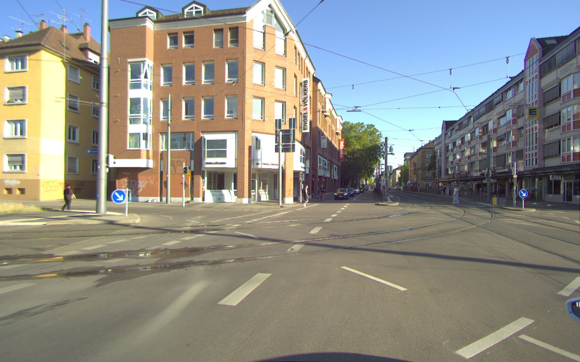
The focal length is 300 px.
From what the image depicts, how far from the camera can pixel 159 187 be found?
1154 inches

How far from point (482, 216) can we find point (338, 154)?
190 ft

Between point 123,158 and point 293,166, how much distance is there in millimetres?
16546

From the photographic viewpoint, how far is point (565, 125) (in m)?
30.4

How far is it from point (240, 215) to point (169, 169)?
16732 mm

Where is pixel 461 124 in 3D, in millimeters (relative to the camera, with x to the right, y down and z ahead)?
(36875, -12343, 64702)

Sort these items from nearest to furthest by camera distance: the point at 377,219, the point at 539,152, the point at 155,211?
the point at 377,219 → the point at 155,211 → the point at 539,152

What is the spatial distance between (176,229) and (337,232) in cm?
557

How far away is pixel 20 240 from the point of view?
7.99m

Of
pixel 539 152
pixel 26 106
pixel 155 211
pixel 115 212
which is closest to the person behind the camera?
pixel 115 212

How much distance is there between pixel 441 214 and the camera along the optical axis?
53.0 ft

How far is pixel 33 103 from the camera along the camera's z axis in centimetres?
2983

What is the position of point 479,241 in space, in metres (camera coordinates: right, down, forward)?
(5.25, 1.58, 8.33)

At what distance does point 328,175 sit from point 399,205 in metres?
35.4

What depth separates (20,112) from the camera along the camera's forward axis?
30.1 metres

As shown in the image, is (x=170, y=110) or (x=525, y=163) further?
(x=525, y=163)

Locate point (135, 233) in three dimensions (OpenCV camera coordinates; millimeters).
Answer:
(-4769, 1489, 9058)

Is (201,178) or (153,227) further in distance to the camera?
(201,178)

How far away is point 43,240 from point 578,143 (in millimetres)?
40454

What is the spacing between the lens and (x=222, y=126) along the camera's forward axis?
27.8m

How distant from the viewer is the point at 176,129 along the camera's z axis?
28715 mm

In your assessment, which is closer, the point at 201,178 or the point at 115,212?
the point at 115,212

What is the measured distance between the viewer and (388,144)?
103 feet
